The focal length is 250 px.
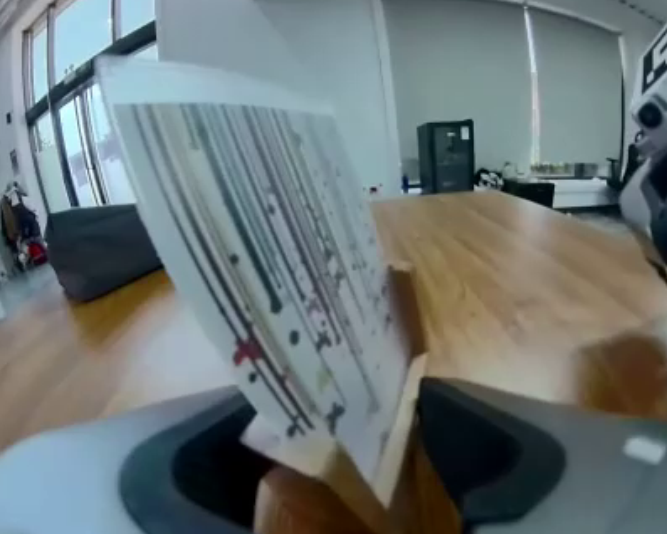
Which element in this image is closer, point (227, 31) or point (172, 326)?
point (172, 326)

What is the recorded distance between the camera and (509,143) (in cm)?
236.4

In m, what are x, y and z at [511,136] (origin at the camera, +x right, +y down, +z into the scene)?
(2.036, -1.486, 2.329)

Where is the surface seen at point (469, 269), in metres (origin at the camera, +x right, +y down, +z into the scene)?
(0.127, 0.003, 0.220)

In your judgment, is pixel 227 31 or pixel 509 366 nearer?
pixel 509 366

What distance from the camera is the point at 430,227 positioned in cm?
34.4

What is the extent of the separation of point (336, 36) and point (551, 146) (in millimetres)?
2796

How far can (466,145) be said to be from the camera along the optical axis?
1822 mm

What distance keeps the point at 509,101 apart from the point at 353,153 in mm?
1924

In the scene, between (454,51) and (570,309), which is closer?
(570,309)

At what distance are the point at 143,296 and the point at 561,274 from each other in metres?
0.446

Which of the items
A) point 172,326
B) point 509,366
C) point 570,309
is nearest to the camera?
point 509,366

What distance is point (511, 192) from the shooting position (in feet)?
7.194

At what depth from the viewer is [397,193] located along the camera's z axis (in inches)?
100.86

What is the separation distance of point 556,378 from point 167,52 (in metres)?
3.548

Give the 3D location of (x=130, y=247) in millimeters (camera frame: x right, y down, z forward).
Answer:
(-292, -25, 310)

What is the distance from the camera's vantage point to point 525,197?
209.5 cm

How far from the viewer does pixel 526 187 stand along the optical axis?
2.049 meters

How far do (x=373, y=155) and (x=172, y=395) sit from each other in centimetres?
262.1

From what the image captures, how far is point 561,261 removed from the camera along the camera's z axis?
0.661 feet

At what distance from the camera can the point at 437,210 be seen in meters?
0.419

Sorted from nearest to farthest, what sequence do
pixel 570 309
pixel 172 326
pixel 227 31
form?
1. pixel 570 309
2. pixel 172 326
3. pixel 227 31

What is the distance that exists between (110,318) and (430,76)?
3042mm
